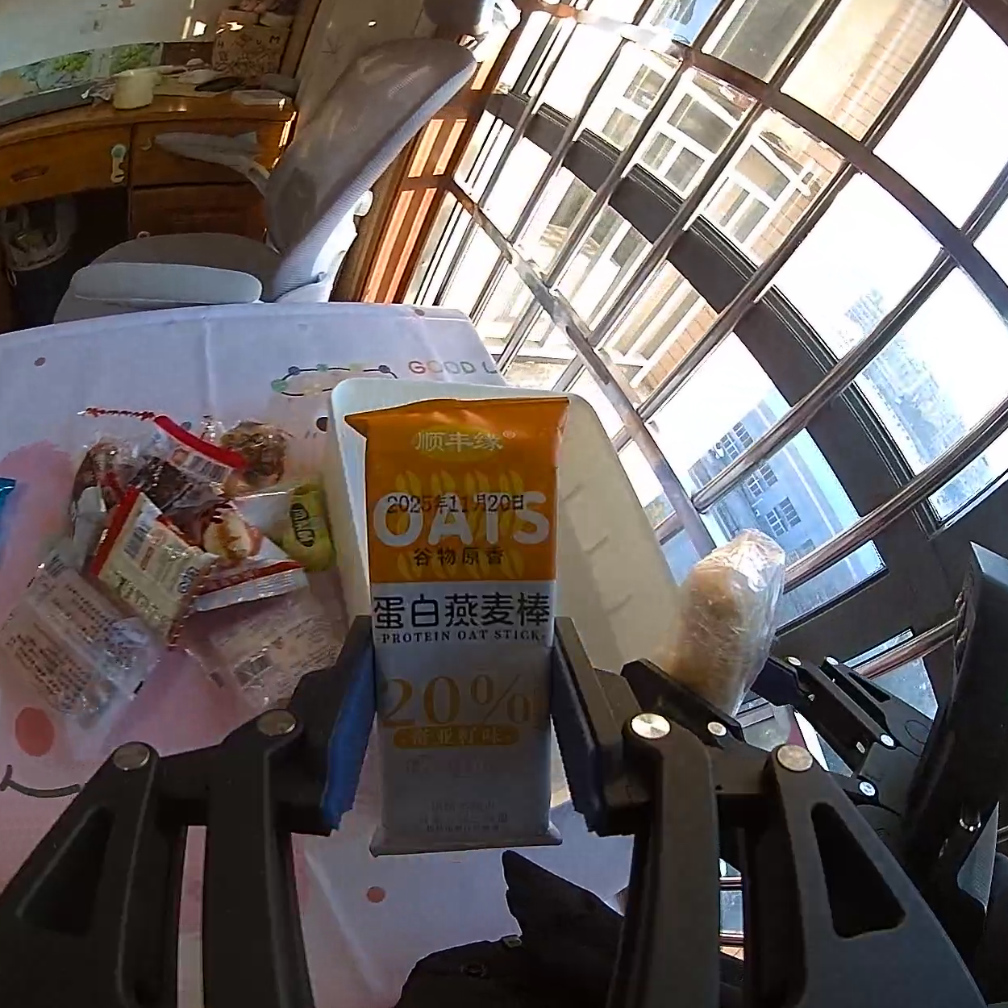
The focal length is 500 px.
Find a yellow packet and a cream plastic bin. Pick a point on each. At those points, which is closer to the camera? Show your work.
Yellow packet: at (460, 478), depth ≈ 10.1 cm
Cream plastic bin: at (618, 587), depth ≈ 41.8 cm
Comparison: 10.1 < 41.8
Answer: yellow packet
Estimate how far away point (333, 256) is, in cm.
64.4
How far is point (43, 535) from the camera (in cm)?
28.3
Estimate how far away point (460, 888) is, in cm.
26.8
